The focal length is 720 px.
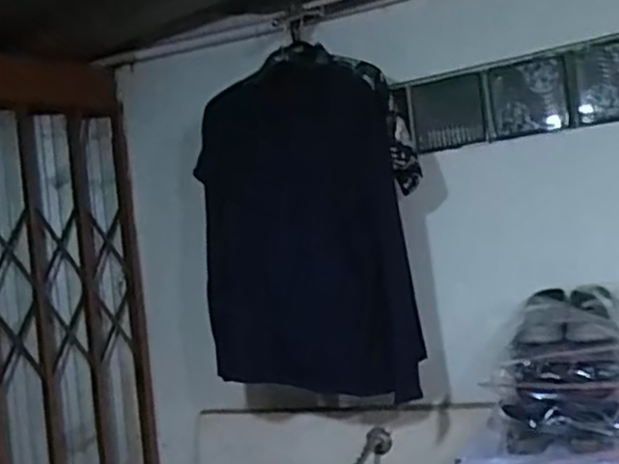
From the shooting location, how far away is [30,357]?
195.3cm

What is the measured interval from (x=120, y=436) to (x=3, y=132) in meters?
0.946

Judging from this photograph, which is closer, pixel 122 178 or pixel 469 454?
pixel 469 454

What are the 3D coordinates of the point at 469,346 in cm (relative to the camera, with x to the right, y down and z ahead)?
(38.1, 27.3, 170.6)

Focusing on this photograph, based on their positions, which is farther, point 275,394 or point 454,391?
point 275,394

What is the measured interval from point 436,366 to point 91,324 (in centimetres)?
101.4

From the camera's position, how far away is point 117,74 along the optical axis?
7.185ft

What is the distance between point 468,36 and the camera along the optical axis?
1795 mm

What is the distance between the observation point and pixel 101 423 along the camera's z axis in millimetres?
2166

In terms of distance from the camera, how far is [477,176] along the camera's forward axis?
1.667 meters

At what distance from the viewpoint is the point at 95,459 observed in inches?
82.06

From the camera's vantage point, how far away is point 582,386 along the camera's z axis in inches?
50.80

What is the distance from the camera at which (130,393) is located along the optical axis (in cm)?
219.4

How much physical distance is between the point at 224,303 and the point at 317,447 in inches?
21.23

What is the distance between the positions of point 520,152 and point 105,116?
124.2 cm

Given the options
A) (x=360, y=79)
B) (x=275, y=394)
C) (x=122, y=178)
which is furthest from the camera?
(x=122, y=178)

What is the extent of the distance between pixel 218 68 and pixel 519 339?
106.1 centimetres

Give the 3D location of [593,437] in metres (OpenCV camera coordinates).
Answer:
(0.498, 0.361, 1.260)

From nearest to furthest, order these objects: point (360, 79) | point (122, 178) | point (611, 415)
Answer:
point (611, 415), point (360, 79), point (122, 178)

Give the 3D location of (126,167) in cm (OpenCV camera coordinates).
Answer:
(-54.1, -19.2, 214.2)

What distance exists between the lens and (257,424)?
6.529ft

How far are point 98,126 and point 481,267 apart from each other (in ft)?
3.996

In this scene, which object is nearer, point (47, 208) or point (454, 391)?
point (454, 391)
